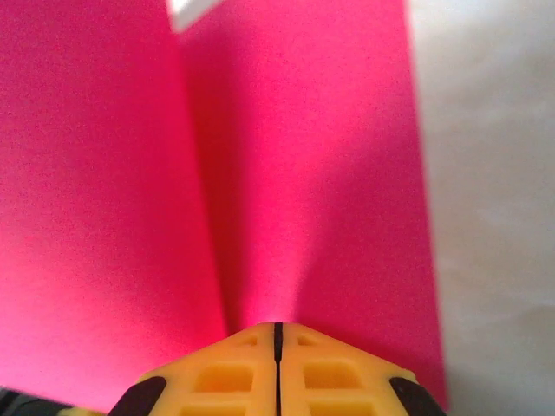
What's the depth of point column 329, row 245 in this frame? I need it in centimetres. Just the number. 8.1
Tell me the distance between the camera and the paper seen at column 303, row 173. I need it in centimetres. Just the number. 8.1
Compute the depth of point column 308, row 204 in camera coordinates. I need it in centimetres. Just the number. 8.3
